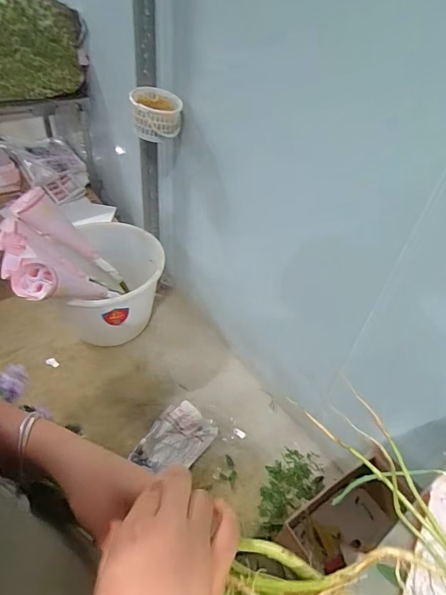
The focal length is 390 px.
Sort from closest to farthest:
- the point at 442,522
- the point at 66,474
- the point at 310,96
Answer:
the point at 66,474, the point at 442,522, the point at 310,96

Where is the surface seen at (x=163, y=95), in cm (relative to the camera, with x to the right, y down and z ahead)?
(-20.4, -68.6, 132.3)

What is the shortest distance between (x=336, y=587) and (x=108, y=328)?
1683 mm

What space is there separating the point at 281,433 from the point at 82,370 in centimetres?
87.3

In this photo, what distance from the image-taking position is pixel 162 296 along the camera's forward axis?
1.994 meters

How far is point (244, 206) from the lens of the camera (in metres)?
1.637

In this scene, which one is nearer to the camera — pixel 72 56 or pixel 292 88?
pixel 292 88

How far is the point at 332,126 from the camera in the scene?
1140 mm

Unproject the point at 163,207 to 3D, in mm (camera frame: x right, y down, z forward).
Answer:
(-282, -422, 1826)

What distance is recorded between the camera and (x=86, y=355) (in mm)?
1714

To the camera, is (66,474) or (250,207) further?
(250,207)

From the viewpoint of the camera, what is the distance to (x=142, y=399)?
1.622m

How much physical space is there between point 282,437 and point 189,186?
112.2cm

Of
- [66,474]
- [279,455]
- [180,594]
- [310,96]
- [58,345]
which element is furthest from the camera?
[58,345]

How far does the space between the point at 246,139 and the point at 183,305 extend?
2.775 ft

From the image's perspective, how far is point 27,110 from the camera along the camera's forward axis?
171.2cm

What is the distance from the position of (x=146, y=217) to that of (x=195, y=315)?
51.3cm

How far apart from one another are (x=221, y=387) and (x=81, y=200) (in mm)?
1235

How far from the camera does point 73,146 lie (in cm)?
225.2

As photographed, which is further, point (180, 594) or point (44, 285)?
point (44, 285)

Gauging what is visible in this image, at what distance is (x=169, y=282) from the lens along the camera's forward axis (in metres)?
1.990

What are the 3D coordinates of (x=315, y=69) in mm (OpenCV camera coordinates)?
(241, -593, 1014)

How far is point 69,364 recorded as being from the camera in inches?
66.37
